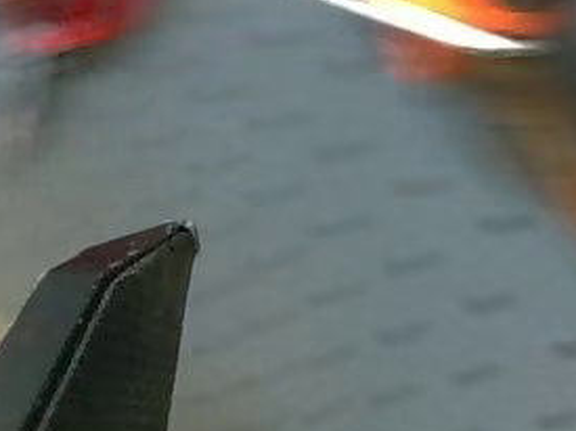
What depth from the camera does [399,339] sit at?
9.30 inches

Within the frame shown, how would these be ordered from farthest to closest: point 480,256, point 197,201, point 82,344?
point 197,201, point 480,256, point 82,344

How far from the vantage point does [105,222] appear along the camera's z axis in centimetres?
31.5

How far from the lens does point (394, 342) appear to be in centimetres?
23.7

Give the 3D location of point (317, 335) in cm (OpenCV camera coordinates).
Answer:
(1.0, 3.7, 26.0)

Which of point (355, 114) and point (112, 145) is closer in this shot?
point (355, 114)

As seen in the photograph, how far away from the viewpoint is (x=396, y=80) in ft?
0.644

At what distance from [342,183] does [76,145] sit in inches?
4.80

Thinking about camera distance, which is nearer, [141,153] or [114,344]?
[114,344]

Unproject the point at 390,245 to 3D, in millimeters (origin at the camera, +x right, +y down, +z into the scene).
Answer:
(28, 8, 223)

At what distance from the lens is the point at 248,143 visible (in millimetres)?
244

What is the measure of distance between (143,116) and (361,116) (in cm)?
9.0

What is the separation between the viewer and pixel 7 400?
69 mm

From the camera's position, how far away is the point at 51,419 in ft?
0.226

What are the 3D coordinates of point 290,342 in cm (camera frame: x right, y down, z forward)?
(0.1, 4.1, 27.1)

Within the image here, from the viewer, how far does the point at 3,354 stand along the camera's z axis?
74 millimetres

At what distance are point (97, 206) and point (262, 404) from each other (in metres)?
0.095

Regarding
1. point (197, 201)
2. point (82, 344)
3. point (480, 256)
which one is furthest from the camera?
point (197, 201)

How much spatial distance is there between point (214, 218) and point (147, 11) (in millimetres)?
68

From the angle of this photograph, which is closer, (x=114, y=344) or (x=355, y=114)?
(x=114, y=344)

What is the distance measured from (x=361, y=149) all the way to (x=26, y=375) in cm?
15.2

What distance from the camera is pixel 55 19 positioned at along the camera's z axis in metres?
0.262

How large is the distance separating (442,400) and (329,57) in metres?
0.102
